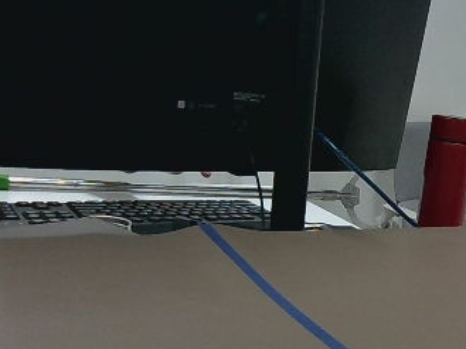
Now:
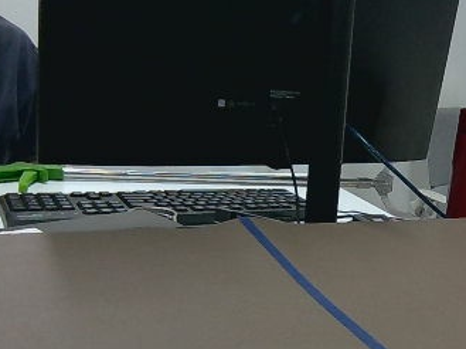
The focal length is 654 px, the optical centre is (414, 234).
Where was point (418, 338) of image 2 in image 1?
out of view
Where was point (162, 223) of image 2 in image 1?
[114, 231]
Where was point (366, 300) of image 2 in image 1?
[339, 309]
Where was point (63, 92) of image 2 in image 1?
[5, 88]
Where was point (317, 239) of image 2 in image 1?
[284, 246]
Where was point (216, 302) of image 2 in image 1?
[173, 313]
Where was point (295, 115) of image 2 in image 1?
[259, 119]
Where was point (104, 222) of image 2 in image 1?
[50, 229]
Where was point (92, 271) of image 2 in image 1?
[34, 280]
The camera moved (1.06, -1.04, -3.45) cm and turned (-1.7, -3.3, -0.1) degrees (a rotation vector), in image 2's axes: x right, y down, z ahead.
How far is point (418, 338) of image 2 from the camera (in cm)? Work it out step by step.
Match in image 1: out of view, so can't triangulate
Depth ≈ 44.4 cm
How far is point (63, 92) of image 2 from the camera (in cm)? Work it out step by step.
Match in image 1: (5, 88)
Lens distortion: small
Without the rotation = (5, 88) rotated by (1.7, 3.3, 0.1) degrees = (53, 72)
Shift in y = 72 - 92 = -20 px
Pixels from centre = 72 - 234 = -162 px
Depth = (focal length * move down - pixels from centre * move ahead) / shift = (654 * (-1.04) - (-162) * (-3.45)) / (-20) = (-680.16 - 558.9) / (-20) = -1239.06 / (-20) = 62.0 cm
